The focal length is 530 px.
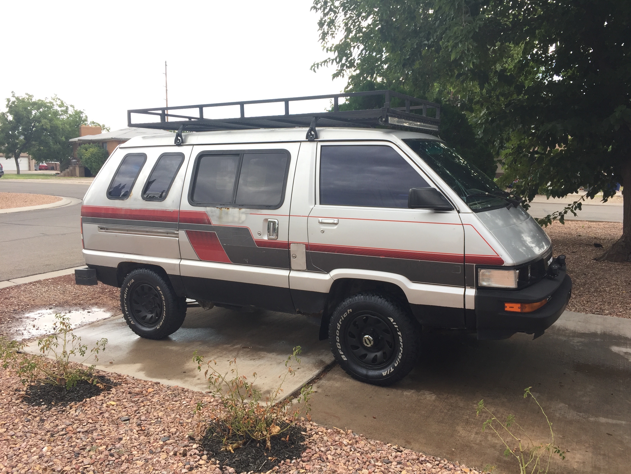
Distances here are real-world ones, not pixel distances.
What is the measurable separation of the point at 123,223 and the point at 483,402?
4.05 meters

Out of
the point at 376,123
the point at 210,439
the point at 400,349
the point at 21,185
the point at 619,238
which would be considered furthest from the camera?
the point at 21,185

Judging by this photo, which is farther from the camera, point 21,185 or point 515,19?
point 21,185

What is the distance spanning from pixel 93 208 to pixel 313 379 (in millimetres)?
3193

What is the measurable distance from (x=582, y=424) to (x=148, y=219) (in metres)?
4.34

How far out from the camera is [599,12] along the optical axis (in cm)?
816

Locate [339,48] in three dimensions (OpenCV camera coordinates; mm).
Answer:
(567, -4360, 12219)

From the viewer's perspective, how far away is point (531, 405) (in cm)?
415

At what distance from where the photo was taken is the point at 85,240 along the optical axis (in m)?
6.07

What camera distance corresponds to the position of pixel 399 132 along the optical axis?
4668mm

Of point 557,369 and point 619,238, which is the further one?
point 619,238

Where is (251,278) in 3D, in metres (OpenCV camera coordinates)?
(-0.61, 0.39, 4.99)

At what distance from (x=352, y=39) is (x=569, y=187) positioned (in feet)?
18.2

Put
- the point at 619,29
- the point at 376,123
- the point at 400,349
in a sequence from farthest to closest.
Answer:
the point at 619,29, the point at 376,123, the point at 400,349

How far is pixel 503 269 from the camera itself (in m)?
3.92

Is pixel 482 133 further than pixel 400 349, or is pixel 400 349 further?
pixel 482 133

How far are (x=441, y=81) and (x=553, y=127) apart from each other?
2661 mm

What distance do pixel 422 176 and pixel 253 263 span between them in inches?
69.7

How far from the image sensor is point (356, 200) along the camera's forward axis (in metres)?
4.52

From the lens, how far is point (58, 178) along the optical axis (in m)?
48.4

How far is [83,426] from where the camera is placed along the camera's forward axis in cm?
376

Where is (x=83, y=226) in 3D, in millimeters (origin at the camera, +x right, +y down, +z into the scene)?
(-2679, -117, 6082)

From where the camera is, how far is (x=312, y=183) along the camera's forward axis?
4.71 metres
